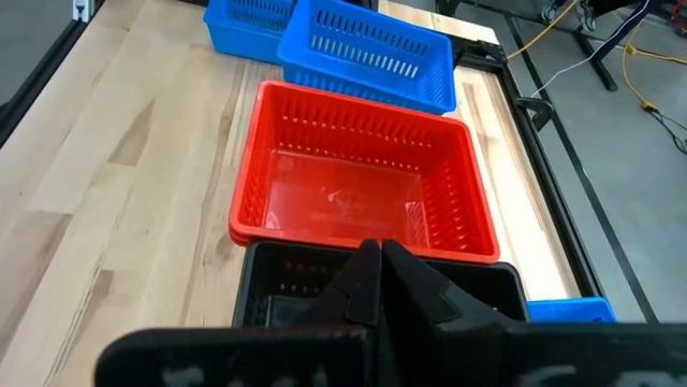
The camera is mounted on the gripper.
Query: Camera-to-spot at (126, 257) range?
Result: 35.2 cm, roughly.
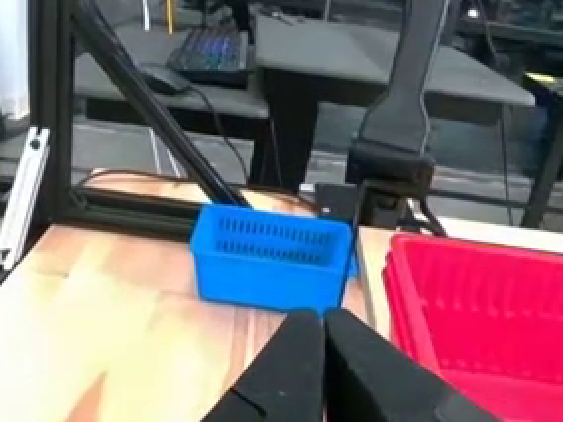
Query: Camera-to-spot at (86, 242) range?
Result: 68.3 cm, roughly.
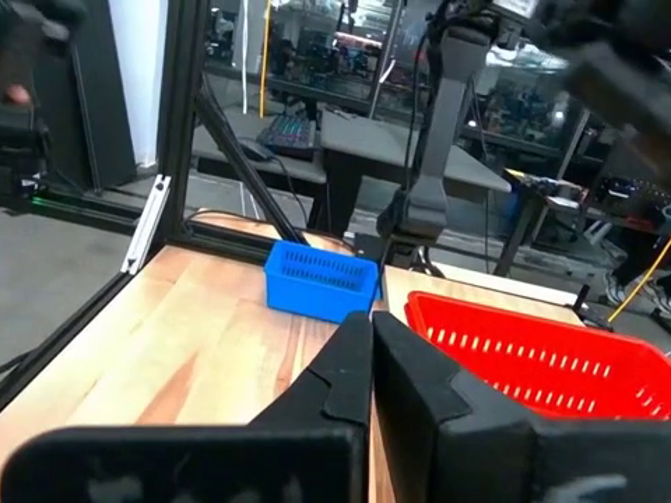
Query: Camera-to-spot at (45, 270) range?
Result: 201.4 cm, roughly.
